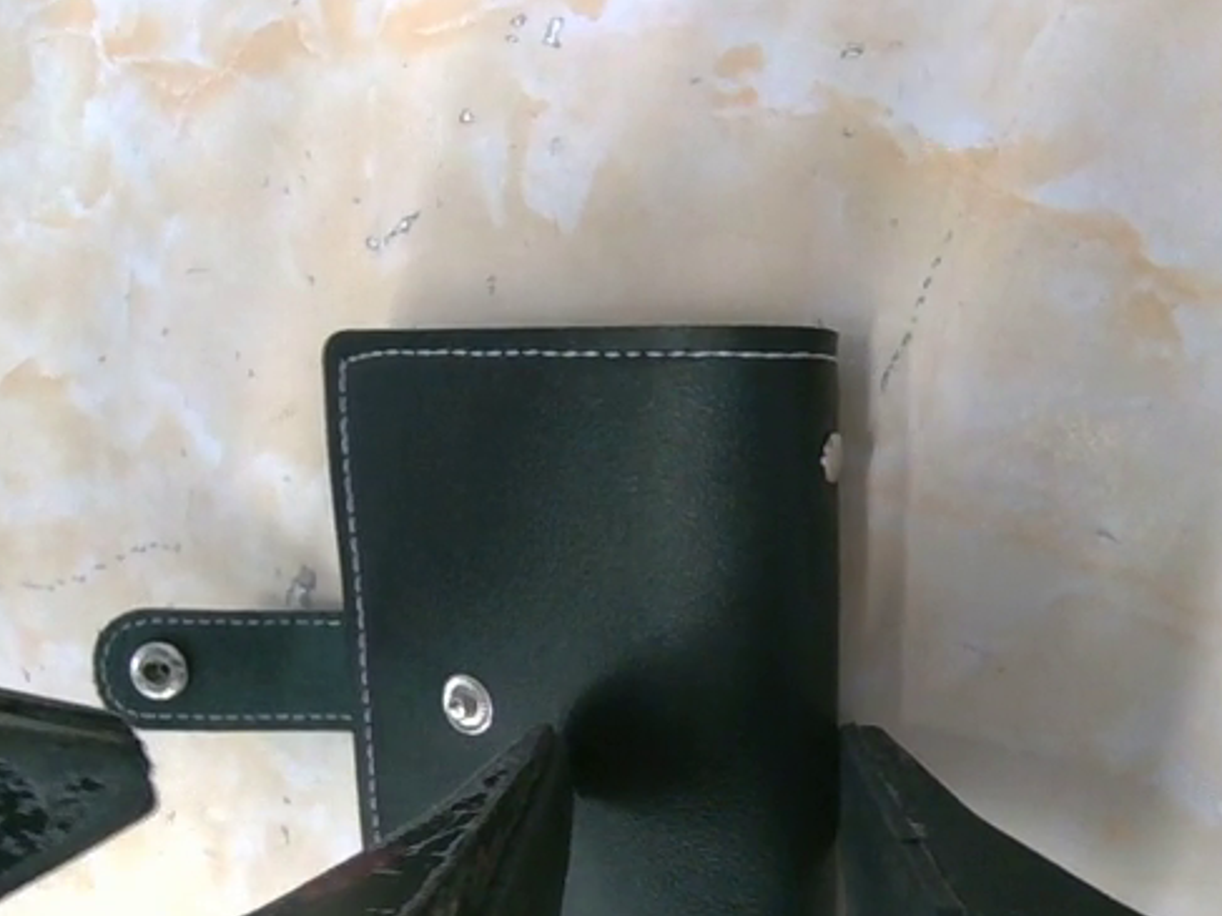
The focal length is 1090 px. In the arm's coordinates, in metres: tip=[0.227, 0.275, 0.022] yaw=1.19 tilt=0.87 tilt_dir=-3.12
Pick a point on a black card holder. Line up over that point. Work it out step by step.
Black card holder: at (578, 478)
Spot straight below the gripper: (709, 746)
Offset right in the picture ≈ -0.018 m
Offset up in the picture ≈ 0.036 m
Picture right, in the arm's axes = (cos(yaw), sin(yaw)) = (cos(1.19), sin(1.19)) = (0.372, 0.928)
Picture up, in the arm's axes = (-sin(yaw), cos(yaw)) = (-0.928, 0.372)
Move = offset right × picture right + offset up × picture up = -0.018 × (0.372, 0.928) + 0.036 × (-0.928, 0.372) = (-0.040, -0.003) m
Goal = tip + move = (0.227, 0.275) + (-0.040, -0.003) = (0.187, 0.272) m
Distance to move = √((-0.040)² + (-0.003)²) = 0.040 m
Lined up before moving (within 0.02 m)? 0.040 ≥ 0.02, so no
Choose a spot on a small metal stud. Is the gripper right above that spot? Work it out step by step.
Small metal stud: at (156, 666)
Spot straight below the gripper: (709, 746)
Offset right in the picture ≈ -0.101 m
Offset up in the picture ≈ 0.005 m
Picture right, in the arm's axes = (cos(yaw), sin(yaw)) = (cos(1.19), sin(1.19)) = (0.372, 0.928)
Picture up, in the arm's axes = (-sin(yaw), cos(yaw)) = (-0.928, 0.372)
Move = offset right × picture right + offset up × picture up = -0.101 × (0.372, 0.928) + 0.005 × (-0.928, 0.372) = (-0.042, -0.092) m
Goal = tip + move = (0.227, 0.275) + (-0.042, -0.092) = (0.185, 0.183) m
Distance to move = √((-0.042)² + (-0.092)²) = 0.101 m
Lined up (within 0.02 m)? 0.101 ≥ 0.02, so no
